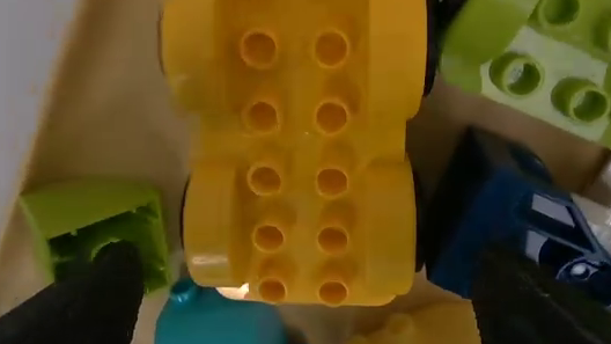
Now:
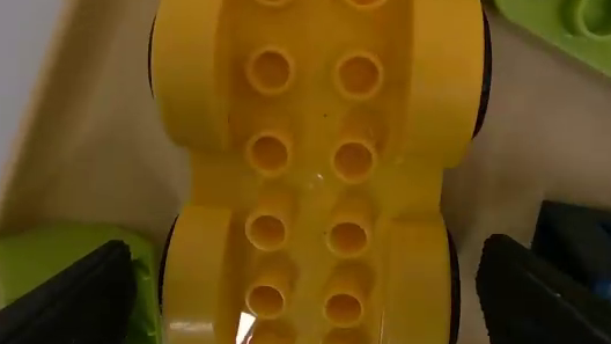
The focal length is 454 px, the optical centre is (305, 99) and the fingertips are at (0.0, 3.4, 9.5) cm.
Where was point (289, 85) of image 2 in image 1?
[275, 59]
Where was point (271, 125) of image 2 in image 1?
[262, 93]
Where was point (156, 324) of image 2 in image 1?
[166, 261]
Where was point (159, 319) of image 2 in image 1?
[168, 256]
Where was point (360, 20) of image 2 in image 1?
[329, 3]
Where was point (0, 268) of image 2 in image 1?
[34, 214]
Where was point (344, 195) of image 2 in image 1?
[326, 146]
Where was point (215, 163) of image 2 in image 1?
[219, 128]
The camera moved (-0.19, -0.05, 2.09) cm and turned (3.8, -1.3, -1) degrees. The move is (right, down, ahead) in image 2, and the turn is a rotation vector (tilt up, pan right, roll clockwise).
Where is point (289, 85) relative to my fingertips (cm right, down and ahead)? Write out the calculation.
Match in image 1: (275, 59)
Lens distortion: small
Without the rotation = (275, 59) rotated by (-3.8, 1.3, 1) degrees = (286, 89)
Disparity in y = 89 - 85 = 4 px, too small to triangulate
Estimated depth ≈ 7.8 cm
Right of the camera = (x - centre x) × depth / focal length = (289 - 305) × 7.8 / 454 = -0.3 cm
Down from the camera = (y - centre y) × depth / focal length = (85 - 99) × 7.8 / 454 = -0.2 cm
Offset = (right, down, depth) - fingertips = (-0.3, -0.2, 7.8) - (0.0, 3.4, 9.5) = (-0.3, -3.6, -1.7) cm
Would closing now pinch that exact spot? no
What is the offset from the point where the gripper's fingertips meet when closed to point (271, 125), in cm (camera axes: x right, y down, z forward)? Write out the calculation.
Match in image 1: (262, 93)
Lens distortion: small
Without the rotation = (262, 93) rotated by (-3.8, 1.3, 1) degrees = (272, 122)
Disparity in y = 122 - 125 = -3 px, too small to triangulate
Estimated depth ≈ 8.3 cm
Right of the camera = (x - centre x) × depth / focal length = (271 - 305) × 8.3 / 454 = -0.6 cm
Down from the camera = (y - centre y) × depth / focal length = (125 - 99) × 8.3 / 454 = 0.5 cm
Offset = (right, down, depth) - fingertips = (-0.6, 0.5, 8.3) - (0.0, 3.4, 9.5) = (-0.6, -2.9, -1.2) cm
Would closing now pinch that exact spot? no
